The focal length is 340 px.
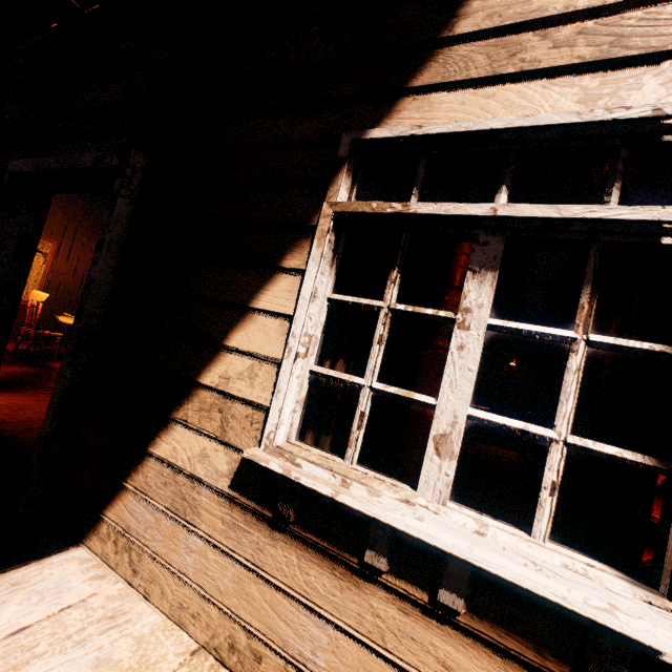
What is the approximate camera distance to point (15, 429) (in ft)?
10.2

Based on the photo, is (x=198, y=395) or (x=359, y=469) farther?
(x=198, y=395)

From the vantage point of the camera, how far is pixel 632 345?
104 cm

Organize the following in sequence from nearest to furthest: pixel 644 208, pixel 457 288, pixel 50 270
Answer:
pixel 644 208
pixel 457 288
pixel 50 270

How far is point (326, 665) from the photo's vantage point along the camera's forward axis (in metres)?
1.22

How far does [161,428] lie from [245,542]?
29.1 inches

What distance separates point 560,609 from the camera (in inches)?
36.6

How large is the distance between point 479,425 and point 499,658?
986 centimetres

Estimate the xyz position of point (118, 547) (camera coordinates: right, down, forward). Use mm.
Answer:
(-1140, 1107, 1759)

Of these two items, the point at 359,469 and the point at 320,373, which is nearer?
the point at 359,469

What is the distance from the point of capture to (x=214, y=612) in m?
1.46

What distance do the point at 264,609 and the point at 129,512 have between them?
906 millimetres

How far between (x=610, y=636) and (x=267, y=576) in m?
1.12

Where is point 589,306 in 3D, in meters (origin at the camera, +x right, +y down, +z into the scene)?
(0.83, -0.10, 1.10)

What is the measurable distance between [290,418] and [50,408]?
1597 mm

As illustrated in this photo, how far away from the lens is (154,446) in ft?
5.75

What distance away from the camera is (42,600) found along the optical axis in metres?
1.49

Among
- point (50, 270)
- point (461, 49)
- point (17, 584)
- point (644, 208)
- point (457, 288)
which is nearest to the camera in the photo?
point (644, 208)

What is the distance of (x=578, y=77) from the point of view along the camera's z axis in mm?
1191

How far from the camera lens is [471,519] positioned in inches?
44.4

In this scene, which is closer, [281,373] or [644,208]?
[644,208]

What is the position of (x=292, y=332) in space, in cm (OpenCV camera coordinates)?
(-19, -2, 146)

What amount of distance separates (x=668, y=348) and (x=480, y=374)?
11.9 metres
